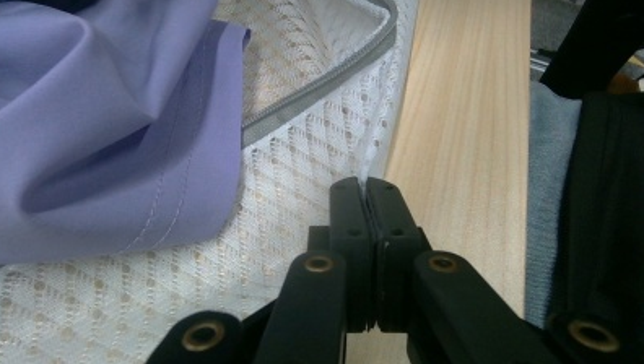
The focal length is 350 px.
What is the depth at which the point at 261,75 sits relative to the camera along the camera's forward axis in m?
0.149

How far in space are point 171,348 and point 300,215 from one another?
6.1cm

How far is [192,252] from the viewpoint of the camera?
0.095 m

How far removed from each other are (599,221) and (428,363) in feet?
0.520

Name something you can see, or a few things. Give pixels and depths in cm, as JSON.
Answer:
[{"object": "grey zipper", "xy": [322, 92], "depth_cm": 12.9}]

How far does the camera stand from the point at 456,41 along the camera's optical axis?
0.161 m

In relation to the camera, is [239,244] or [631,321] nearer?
[239,244]

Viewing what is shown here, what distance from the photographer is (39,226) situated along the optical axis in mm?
97

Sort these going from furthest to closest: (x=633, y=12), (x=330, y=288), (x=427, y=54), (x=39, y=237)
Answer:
(x=633, y=12), (x=427, y=54), (x=39, y=237), (x=330, y=288)

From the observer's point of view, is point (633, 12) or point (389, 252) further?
point (633, 12)

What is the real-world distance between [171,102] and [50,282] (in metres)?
0.071

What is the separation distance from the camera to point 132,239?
0.094 metres

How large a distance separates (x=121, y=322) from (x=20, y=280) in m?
0.027

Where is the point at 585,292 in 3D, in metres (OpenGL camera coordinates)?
(0.121, -0.050, -0.158)

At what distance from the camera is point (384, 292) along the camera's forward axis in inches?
2.93

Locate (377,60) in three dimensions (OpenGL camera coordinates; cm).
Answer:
(2.2, 4.8, -14.1)

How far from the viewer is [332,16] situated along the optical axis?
0.528 ft

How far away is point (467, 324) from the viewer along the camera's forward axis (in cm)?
5.2
